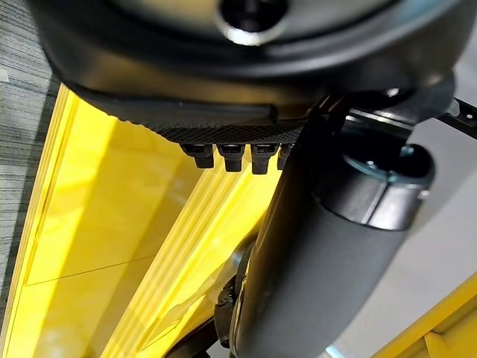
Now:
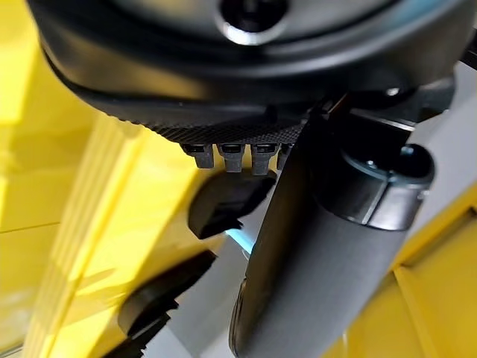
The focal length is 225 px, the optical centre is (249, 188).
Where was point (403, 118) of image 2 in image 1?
on the gripper
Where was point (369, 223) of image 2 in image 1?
on the gripper
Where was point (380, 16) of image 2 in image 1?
on the gripper
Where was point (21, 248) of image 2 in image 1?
[73, 292]
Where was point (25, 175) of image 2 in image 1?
[88, 232]
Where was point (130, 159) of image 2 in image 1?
[193, 262]
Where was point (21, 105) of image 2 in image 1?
[94, 180]
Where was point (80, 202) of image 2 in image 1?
[149, 288]
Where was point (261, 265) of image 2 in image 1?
on the gripper
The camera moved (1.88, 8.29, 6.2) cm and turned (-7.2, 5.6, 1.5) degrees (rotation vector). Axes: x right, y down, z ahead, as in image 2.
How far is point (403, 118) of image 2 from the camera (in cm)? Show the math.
In image 1: it moves with the camera, so can't triangulate
Depth ≈ 5.1 cm
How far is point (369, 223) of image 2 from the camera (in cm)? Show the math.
In image 1: it moves with the camera, so can't triangulate
Depth ≈ 5.2 cm
